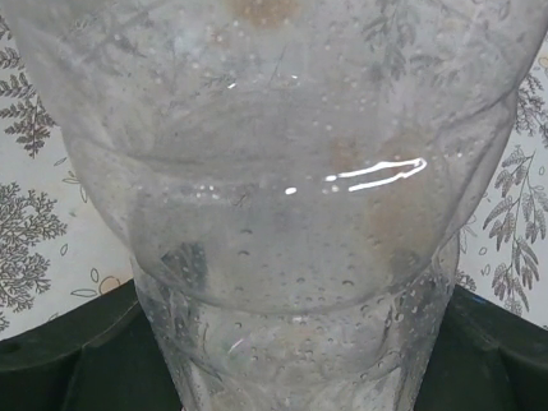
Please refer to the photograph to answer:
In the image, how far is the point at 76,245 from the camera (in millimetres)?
241

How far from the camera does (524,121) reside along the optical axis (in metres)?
0.302

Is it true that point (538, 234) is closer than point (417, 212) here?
No

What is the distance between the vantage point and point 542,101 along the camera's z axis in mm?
311

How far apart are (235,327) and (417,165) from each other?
2.7 cm

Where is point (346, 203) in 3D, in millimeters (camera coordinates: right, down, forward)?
(7, 0, 51)

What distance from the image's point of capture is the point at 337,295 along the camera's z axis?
5.4cm

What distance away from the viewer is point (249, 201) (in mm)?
51

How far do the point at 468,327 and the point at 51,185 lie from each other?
0.723 feet

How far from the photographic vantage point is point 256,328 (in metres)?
0.056

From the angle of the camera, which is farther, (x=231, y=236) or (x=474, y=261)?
(x=474, y=261)

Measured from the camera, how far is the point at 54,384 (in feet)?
0.214

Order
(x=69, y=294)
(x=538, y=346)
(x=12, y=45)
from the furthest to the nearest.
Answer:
(x=12, y=45) > (x=69, y=294) > (x=538, y=346)

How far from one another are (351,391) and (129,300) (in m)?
0.055

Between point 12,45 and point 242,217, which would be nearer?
point 242,217

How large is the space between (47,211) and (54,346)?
18.4 centimetres

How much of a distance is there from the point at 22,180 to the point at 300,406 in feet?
0.752

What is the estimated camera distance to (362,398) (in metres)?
0.067

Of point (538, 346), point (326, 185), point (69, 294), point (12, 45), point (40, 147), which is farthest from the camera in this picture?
point (12, 45)

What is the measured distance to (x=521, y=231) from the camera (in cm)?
27.2

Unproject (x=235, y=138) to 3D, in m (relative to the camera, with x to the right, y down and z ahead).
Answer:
(-0.004, -0.007, 0.052)

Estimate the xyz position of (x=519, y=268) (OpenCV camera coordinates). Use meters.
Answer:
(0.132, 0.034, 0.262)

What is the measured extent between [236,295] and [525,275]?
0.824 ft
